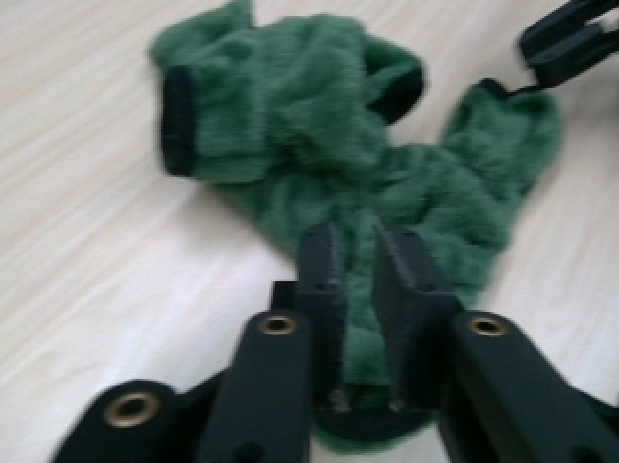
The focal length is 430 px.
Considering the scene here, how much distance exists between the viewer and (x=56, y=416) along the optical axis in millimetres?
180

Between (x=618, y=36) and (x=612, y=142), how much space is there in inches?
3.00

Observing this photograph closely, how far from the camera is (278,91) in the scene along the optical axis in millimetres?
215

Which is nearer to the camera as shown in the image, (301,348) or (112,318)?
(301,348)

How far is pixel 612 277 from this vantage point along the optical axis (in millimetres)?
226

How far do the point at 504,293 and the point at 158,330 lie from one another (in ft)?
0.566

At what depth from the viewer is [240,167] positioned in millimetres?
211

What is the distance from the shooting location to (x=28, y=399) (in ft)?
0.599

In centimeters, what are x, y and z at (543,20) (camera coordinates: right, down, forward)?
(14.4, -13.0, 25.8)

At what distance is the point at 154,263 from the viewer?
216mm

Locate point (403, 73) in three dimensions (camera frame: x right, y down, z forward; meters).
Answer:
(0.049, -0.082, 0.218)

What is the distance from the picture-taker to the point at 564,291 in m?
0.220

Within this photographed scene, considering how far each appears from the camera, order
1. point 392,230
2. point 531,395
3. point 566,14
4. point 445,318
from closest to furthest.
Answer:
point 531,395 → point 445,318 → point 392,230 → point 566,14

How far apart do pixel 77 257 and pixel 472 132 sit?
0.227 m

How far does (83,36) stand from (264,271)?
8.94 inches

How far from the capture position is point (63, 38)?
301 millimetres

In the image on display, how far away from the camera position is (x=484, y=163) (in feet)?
0.784

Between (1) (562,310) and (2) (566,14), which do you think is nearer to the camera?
(1) (562,310)

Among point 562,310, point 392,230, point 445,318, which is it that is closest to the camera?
point 445,318

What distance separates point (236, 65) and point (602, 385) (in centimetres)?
23.2

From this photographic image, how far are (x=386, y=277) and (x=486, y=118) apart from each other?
0.653 ft

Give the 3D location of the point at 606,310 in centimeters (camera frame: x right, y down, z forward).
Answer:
(15.3, 4.1, 21.6)

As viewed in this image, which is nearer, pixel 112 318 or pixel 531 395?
pixel 531 395
